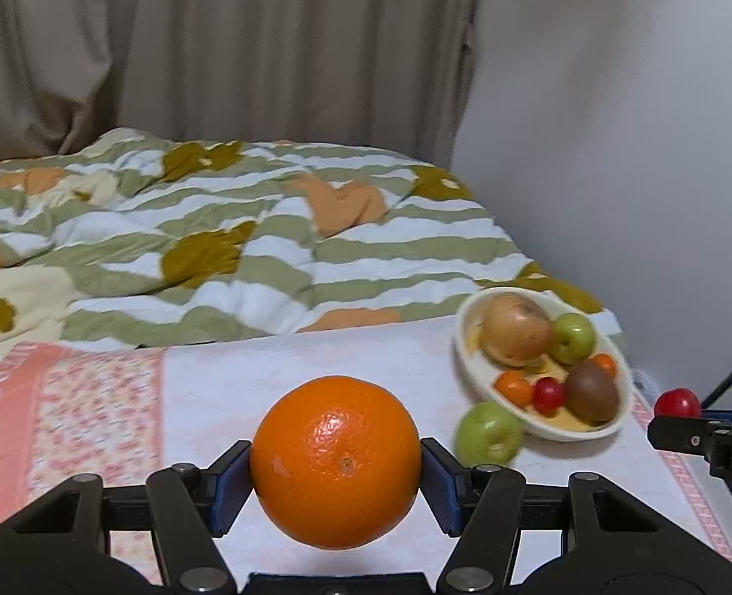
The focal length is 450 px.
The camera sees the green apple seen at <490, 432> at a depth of 31.3 centimetres.
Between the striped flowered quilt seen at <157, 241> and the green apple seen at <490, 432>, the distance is 70.2 centimetres.
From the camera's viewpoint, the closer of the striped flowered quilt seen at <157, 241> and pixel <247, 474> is pixel <247, 474>.
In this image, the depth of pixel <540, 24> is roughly 99.7 centimetres.
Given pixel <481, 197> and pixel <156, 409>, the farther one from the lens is pixel <481, 197>.
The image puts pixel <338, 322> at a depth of 67.9 centimetres.
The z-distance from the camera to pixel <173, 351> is 37.5 centimetres.
